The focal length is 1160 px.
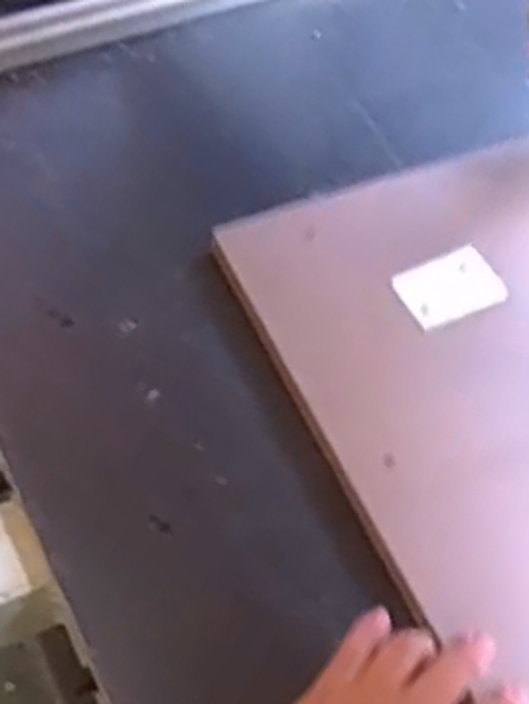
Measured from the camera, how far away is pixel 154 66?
2.783 ft

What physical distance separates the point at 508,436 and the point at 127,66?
387 mm

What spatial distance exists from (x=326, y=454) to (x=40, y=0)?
42.3 cm

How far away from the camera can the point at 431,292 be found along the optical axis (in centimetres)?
70.8

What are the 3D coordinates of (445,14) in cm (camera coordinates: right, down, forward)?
(13.5, -25.0, 89.4)

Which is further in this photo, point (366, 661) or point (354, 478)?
point (354, 478)

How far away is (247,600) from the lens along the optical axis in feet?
2.00

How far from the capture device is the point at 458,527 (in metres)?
0.62

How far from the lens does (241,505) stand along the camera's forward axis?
638 mm

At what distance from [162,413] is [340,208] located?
0.18 meters

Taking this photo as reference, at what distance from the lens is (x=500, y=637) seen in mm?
584

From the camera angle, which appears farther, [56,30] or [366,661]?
[56,30]

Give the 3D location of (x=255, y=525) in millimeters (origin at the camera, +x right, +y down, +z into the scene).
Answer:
(-5, 95, 630)

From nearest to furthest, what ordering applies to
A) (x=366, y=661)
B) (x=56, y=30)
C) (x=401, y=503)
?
(x=366, y=661) → (x=401, y=503) → (x=56, y=30)

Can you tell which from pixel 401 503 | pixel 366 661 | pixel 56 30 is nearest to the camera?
pixel 366 661

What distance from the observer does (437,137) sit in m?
0.84

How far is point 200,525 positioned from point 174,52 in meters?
0.38

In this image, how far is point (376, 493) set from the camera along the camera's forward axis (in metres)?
0.63

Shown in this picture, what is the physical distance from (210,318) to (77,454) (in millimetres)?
114

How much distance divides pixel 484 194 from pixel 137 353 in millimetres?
247

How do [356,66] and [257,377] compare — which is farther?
[356,66]

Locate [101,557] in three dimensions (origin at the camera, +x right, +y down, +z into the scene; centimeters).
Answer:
(-9.0, 11.4, 63.9)

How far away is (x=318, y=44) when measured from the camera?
2.883 ft
